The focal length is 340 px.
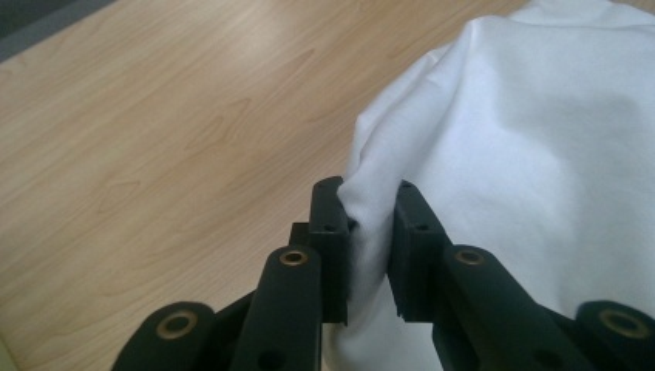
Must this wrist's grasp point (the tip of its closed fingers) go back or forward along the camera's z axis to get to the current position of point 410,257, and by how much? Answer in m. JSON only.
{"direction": "back", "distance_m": 0.038}

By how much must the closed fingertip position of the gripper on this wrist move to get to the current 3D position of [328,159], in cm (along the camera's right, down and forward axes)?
(-0.9, -2.5, 12.1)

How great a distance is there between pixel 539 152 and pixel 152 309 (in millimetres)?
209

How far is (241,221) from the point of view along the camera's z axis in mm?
215

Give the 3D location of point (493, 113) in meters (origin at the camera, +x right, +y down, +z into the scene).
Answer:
(0.063, -0.027, 0.127)

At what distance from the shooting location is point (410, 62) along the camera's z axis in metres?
0.274

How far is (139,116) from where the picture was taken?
0.837 feet

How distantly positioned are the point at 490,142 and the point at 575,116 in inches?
1.56

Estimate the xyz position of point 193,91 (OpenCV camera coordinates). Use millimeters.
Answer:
(-107, -74, 265)

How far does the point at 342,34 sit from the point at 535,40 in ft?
0.560

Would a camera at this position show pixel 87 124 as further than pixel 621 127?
Yes

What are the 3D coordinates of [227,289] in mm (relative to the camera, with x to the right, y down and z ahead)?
(-59, 61, 196)

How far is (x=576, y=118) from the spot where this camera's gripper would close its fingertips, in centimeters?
9.4

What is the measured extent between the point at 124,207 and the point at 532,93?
0.787 feet

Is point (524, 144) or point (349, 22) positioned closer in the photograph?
point (524, 144)

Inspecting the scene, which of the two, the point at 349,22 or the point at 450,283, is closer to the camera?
the point at 450,283

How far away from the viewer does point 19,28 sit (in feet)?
3.883

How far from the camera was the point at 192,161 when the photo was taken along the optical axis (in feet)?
0.774

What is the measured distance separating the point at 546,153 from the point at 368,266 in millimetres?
79

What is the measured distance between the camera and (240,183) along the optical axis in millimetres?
228

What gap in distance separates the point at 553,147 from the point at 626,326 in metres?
0.081

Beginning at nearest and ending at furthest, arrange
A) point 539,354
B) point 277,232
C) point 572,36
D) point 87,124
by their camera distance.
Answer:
point 539,354, point 572,36, point 277,232, point 87,124

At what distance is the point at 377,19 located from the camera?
299 mm

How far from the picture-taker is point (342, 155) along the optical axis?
0.773ft

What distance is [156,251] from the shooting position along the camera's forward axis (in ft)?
0.680

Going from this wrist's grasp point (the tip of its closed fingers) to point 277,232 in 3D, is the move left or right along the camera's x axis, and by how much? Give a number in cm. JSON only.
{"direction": "left", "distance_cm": 4.2}

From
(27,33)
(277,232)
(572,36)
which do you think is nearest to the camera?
(572,36)
